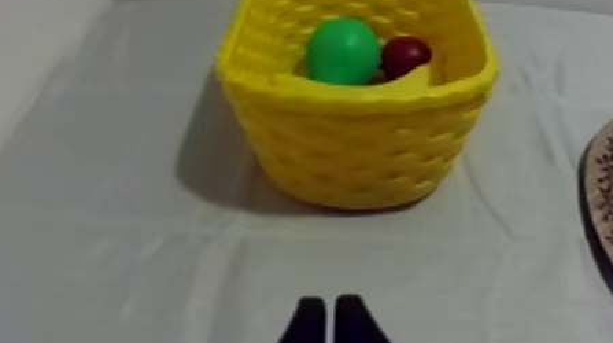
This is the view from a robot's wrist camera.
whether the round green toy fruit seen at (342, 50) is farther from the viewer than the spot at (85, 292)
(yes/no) Yes.
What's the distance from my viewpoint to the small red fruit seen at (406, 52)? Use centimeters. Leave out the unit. 46.3
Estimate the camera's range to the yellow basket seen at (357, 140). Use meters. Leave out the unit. 0.323
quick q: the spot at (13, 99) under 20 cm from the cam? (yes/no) No.
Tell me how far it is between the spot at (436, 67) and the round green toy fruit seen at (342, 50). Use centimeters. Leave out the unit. 8.4
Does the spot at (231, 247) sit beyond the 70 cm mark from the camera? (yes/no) No.
